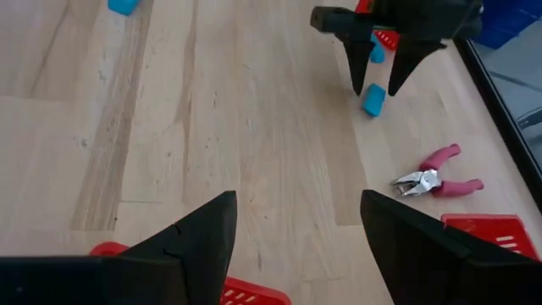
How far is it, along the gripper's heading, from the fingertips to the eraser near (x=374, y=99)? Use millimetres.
About 252 millimetres
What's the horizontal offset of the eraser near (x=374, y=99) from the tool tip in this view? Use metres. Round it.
Right by 0.12 metres
